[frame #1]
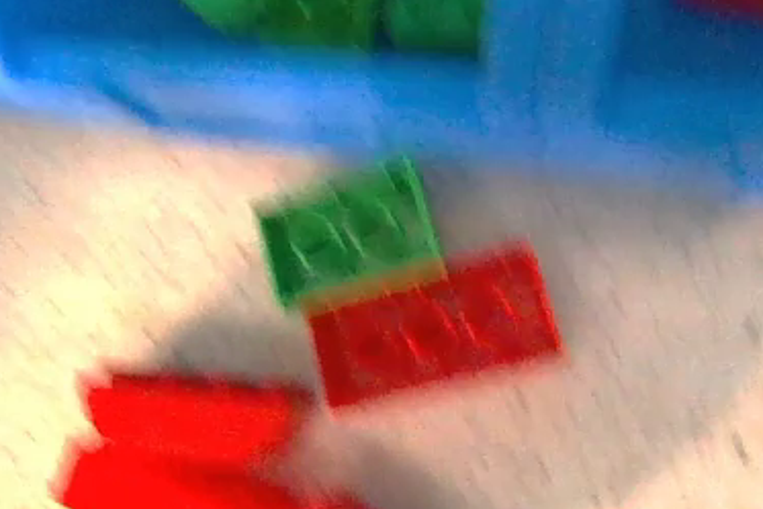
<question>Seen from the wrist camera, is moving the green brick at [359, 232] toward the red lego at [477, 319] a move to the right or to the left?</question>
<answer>right</answer>
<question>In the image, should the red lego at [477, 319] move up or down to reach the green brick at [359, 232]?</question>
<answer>up</answer>
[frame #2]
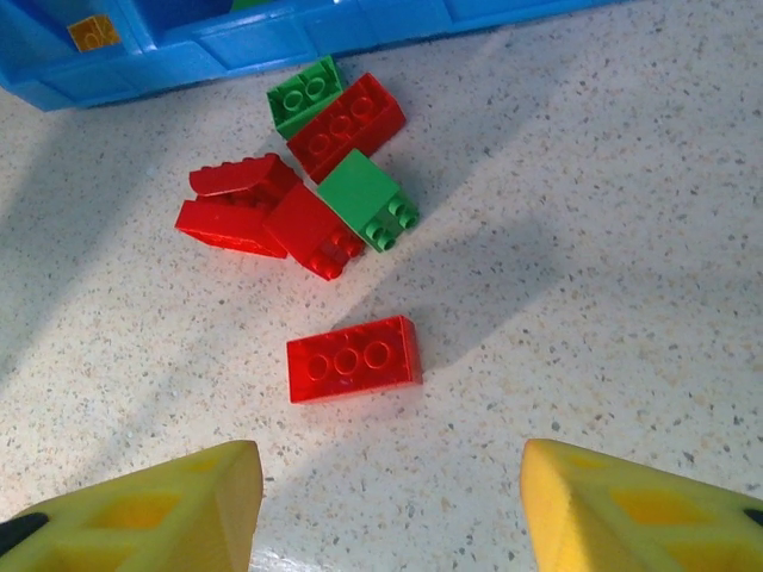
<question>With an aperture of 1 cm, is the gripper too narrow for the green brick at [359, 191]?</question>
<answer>Yep</answer>
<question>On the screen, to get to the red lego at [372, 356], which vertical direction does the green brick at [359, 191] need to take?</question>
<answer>down</answer>
